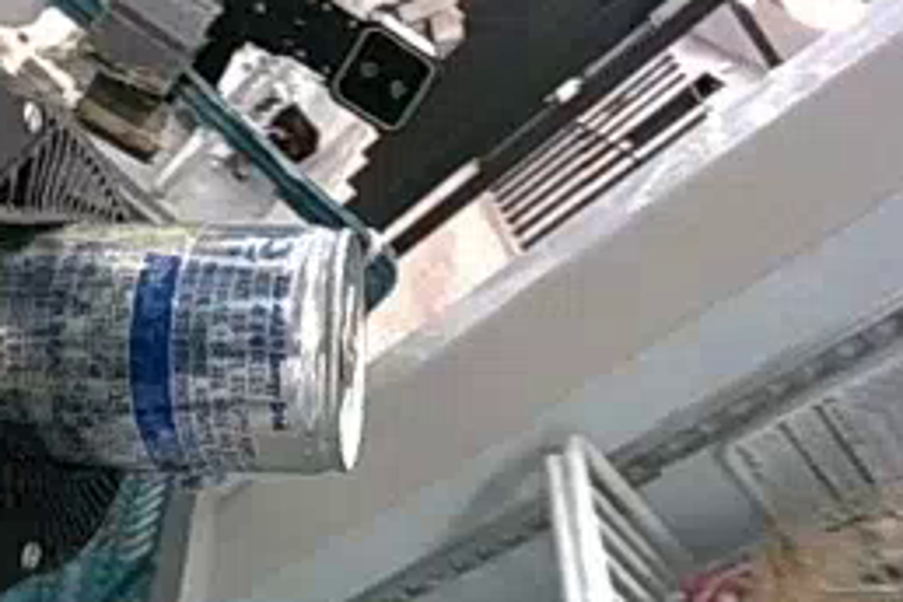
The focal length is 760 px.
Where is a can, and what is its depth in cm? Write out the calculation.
Position in the image: (106, 348)
Edge pixels: (46, 461), (50, 230)
Size in the image = √((50 - 46)² + (461 - 230)²) = 231 px
Physical size ≈ 4.6 cm
Depth = focal length × physical size / size in the image = 760 × 4.6 / 231 = 15.1 cm
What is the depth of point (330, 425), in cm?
14.0
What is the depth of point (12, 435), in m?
0.147
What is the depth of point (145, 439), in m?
0.142
